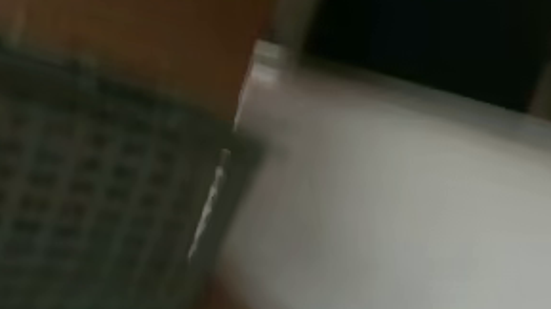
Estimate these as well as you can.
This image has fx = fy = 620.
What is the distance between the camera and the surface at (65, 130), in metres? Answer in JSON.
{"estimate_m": 0.530}
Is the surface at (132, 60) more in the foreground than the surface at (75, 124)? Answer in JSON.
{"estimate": false}
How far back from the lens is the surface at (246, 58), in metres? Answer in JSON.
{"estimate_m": 1.067}
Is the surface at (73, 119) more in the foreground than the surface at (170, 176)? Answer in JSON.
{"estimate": true}
